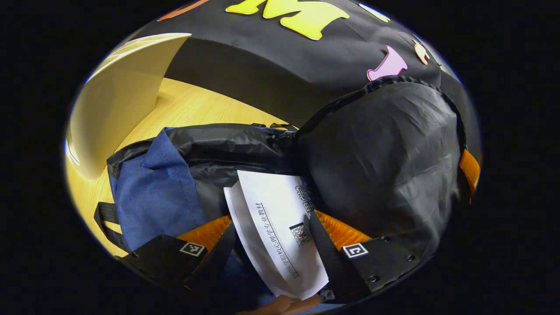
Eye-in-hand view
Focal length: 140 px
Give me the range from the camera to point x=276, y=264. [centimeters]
~8.2 cm
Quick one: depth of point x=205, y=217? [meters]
~0.114 m
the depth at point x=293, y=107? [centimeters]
~44.9 cm
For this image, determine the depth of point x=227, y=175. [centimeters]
~16.0 cm
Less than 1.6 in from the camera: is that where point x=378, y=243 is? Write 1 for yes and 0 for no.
0
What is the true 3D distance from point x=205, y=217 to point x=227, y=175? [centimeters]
~6.5 cm
